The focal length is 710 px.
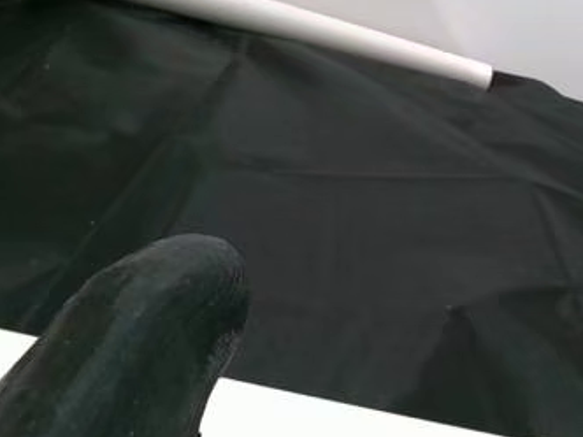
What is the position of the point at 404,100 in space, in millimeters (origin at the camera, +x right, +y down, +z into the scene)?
(87, -91, 544)

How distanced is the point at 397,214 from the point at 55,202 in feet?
0.517

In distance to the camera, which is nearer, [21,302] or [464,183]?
[21,302]

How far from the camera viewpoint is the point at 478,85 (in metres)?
0.633

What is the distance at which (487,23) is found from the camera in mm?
656

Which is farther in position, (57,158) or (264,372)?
(57,158)

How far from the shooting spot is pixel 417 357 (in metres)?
0.255

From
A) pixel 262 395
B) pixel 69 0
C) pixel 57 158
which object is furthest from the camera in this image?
pixel 69 0

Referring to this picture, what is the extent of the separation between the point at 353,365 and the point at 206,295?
0.167 meters

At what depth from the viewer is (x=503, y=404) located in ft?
0.796

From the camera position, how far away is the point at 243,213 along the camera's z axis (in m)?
0.332

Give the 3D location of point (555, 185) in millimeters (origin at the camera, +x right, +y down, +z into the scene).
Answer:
(169, -22, 442)

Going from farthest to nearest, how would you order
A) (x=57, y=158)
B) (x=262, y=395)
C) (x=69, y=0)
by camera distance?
(x=69, y=0)
(x=57, y=158)
(x=262, y=395)

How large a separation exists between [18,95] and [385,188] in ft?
0.684

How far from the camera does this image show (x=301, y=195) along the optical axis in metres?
0.362

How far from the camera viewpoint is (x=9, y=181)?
0.321m

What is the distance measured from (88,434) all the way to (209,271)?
1.14 inches

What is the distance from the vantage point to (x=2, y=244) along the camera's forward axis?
0.274 metres

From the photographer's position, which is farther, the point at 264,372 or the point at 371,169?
the point at 371,169

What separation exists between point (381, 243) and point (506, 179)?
0.457 feet

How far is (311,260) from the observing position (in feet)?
0.999

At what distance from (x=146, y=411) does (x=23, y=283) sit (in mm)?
200

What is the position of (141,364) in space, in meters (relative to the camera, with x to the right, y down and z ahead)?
(-0.014, 0.014, 0.072)
